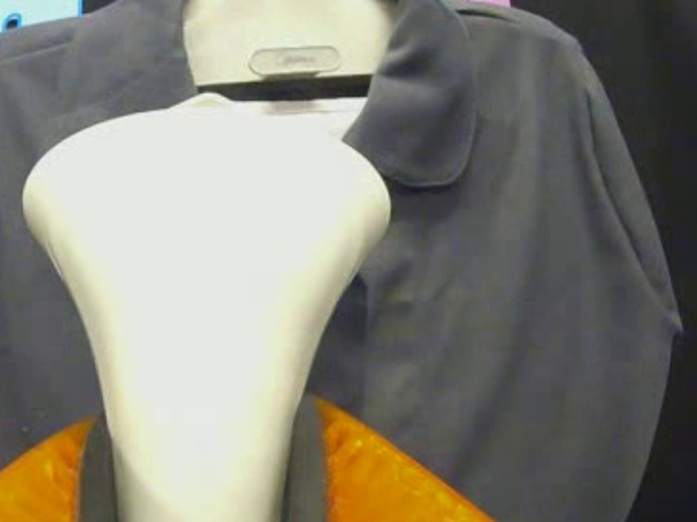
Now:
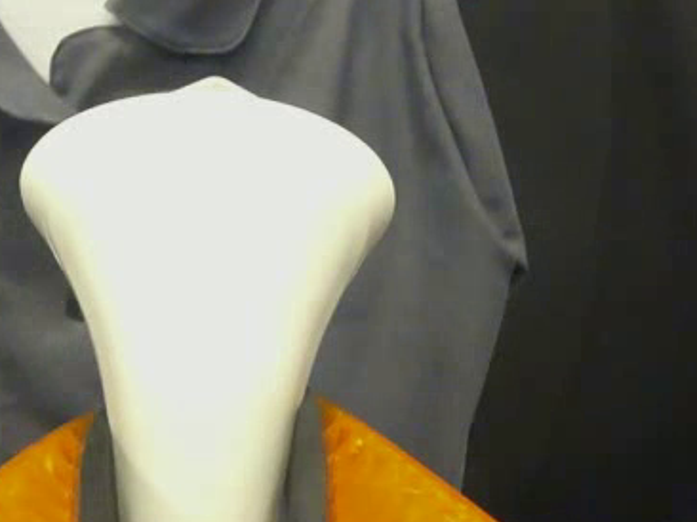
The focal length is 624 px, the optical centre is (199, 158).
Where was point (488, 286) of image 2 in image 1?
[659, 355]
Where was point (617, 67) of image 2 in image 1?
[660, 127]
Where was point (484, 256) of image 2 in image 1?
[656, 330]
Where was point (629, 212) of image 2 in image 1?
[682, 263]
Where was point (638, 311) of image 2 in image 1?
out of view
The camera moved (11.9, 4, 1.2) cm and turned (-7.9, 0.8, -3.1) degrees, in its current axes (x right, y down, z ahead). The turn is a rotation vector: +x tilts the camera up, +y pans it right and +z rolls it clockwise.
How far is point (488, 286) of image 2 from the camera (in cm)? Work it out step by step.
In image 1: (659, 355)
Lens distortion: too large to triangulate
Depth by eye ~ 28.6 cm
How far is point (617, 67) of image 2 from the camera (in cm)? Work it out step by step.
In image 1: (660, 127)
Lens distortion: too large to triangulate
Depth by eye ~ 99.2 cm
